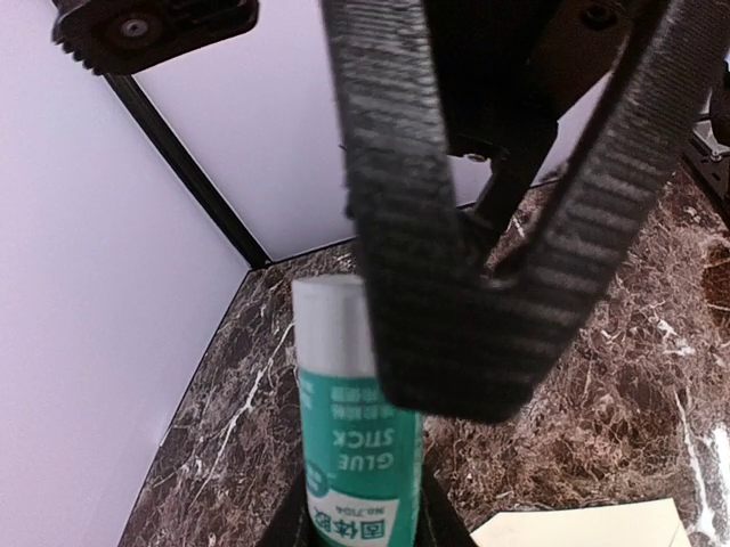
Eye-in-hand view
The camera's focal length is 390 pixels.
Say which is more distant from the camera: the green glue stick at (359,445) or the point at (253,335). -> I'd go with the point at (253,335).
